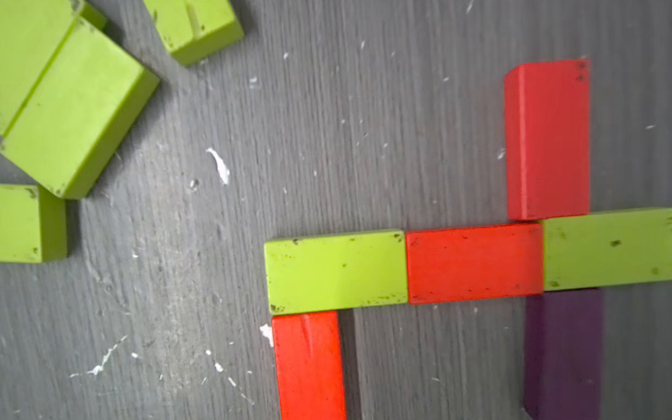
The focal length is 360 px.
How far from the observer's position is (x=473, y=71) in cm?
16.2

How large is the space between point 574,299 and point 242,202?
14.9cm

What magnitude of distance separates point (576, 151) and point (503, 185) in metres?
0.030

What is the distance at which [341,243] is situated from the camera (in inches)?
5.85

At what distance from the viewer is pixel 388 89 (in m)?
0.163

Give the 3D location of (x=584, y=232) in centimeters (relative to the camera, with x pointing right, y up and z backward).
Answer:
(10.4, -0.9, -14.6)

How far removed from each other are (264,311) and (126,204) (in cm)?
7.4

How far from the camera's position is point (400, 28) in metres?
0.163

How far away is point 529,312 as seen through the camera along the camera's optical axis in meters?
0.159

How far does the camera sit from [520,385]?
0.163 m

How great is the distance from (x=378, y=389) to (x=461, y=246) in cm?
7.4

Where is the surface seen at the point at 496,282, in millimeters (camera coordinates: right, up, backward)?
(67, -29, -147)

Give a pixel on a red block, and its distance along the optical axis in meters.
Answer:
[547,138], 0.148 meters

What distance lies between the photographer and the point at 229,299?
16.5 cm

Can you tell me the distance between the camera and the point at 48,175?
152mm

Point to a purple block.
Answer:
[563, 357]
